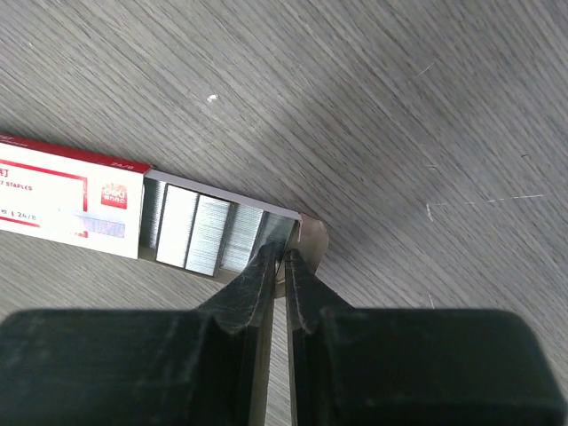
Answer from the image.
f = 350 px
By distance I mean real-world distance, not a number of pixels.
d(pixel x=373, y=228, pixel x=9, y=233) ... 16.3 centimetres
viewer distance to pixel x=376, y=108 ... 12.5 centimetres
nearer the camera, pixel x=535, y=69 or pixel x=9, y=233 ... Pixel x=535, y=69
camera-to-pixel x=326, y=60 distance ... 12.0 centimetres
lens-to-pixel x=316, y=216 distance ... 14.4 centimetres
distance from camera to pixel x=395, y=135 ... 12.9 centimetres
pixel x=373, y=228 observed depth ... 14.5 centimetres
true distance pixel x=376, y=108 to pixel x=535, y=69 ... 5.4 centimetres
